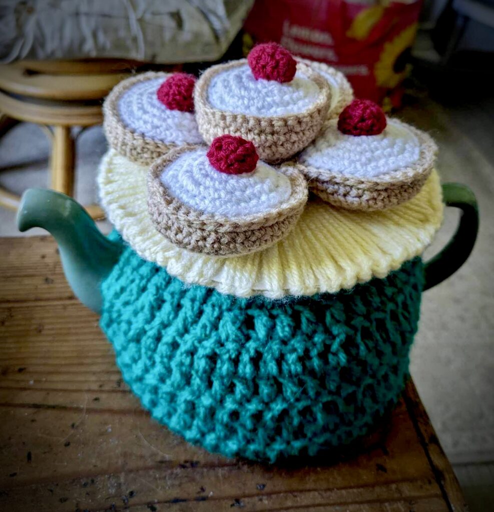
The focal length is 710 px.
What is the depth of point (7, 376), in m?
0.420
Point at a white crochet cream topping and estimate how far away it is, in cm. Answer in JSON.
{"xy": [223, 187], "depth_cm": 32.8}
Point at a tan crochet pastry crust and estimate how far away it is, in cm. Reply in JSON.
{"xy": [219, 226], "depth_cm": 31.3}
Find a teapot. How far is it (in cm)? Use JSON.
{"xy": [251, 337], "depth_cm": 34.6}
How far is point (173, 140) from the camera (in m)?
0.368
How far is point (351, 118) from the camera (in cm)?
36.5
